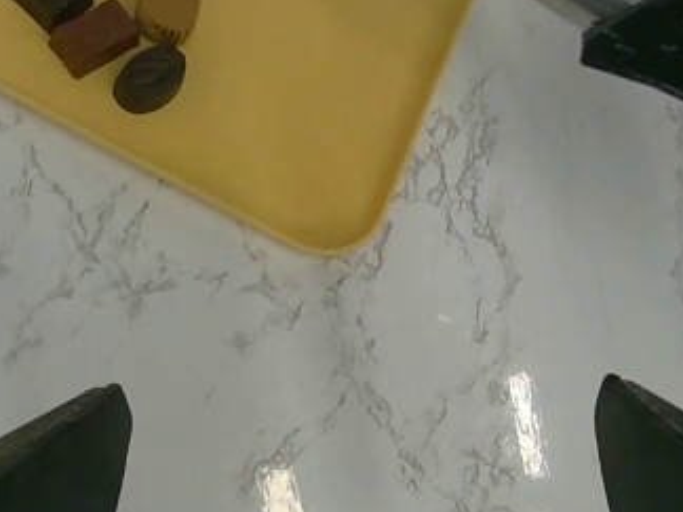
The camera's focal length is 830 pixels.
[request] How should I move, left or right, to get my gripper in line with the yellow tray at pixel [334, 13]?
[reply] left
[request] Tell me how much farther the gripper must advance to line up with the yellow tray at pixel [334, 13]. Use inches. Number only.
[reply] 11.9
